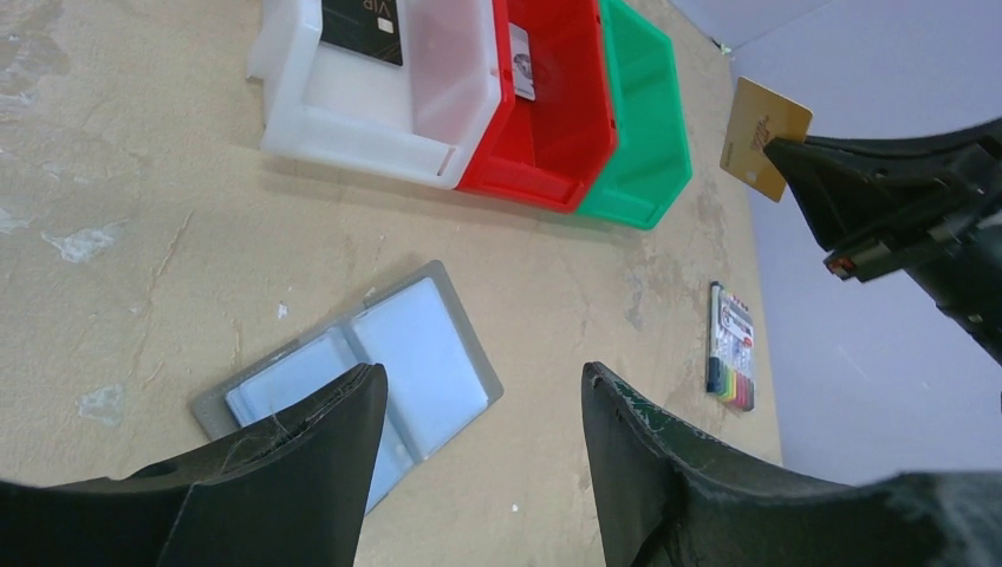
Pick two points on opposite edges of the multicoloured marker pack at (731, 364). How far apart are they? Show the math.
Physical size ≈ 14.3 cm
Opposite edges: (729, 407), (735, 297)
Apparent size = √((735 - 729)² + (407 - 297)²) = 110 px
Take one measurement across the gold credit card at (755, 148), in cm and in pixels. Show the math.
Physical size ≈ 6.5 cm
Opposite edges: (743, 181), (777, 93)
Apparent size = √((777 - 743)² + (181 - 93)²) = 94 px
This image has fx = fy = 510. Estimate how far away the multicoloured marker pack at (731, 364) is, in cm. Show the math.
Distance from the camera = focal length × physical size / apparent size = 510 × 14.3 / 110 = 66.3 cm
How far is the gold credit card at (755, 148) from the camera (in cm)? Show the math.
Distance from the camera = focal length × physical size / apparent size = 510 × 6.5 / 94 = 35.3 cm
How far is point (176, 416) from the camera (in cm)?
22.9
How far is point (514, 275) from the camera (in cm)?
39.7
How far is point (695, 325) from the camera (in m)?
0.593
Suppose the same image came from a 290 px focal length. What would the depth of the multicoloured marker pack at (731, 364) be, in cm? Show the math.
Distance from the camera = focal length × physical size / apparent size = 290 × 14.3 / 110 = 37.7 cm
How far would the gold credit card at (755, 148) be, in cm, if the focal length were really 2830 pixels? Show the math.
Distance from the camera = focal length × physical size / apparent size = 2830 × 6.5 / 94 = 195.7 cm
